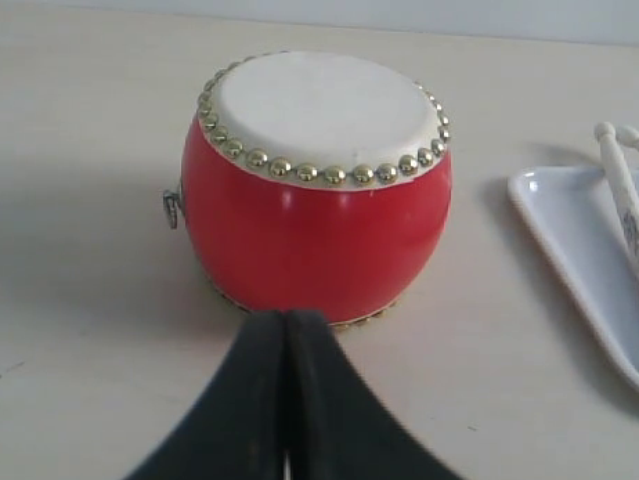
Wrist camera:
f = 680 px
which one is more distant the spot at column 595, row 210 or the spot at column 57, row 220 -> It's the spot at column 595, row 210.
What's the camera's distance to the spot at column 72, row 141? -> Its depth is about 457 millimetres.
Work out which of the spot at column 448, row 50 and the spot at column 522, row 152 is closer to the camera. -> The spot at column 522, row 152, I think.
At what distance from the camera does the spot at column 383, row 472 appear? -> It's roughly 73 millimetres from the lens.
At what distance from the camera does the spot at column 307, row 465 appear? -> It's about 79 millimetres away.
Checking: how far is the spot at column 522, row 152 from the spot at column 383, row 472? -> That's roughly 464 millimetres.
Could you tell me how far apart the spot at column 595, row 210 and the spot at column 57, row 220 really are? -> Looks like 339 millimetres.
